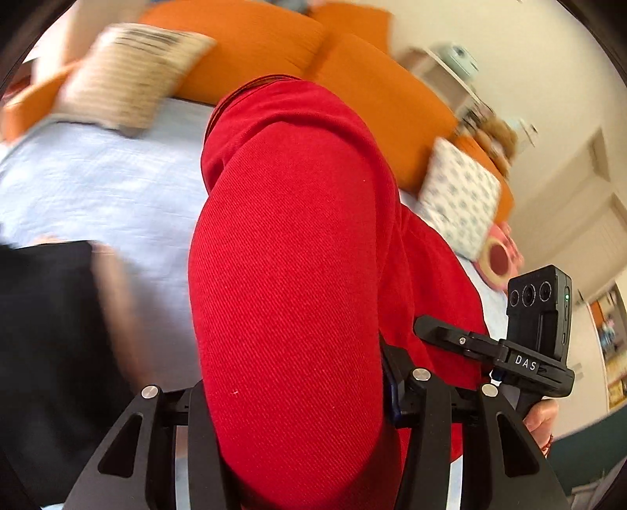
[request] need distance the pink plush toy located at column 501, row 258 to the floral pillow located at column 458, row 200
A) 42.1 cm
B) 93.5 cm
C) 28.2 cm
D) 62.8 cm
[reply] A) 42.1 cm
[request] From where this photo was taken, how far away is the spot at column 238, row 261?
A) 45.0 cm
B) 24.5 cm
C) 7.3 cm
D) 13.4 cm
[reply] C) 7.3 cm
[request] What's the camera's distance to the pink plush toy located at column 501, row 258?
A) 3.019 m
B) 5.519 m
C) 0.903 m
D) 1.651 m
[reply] C) 0.903 m
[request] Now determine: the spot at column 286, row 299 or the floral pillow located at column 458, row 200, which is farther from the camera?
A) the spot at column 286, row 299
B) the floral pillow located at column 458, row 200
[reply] B) the floral pillow located at column 458, row 200
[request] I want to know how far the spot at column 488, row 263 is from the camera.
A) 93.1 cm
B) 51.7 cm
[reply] A) 93.1 cm
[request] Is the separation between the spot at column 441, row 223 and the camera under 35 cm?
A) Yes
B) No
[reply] B) No
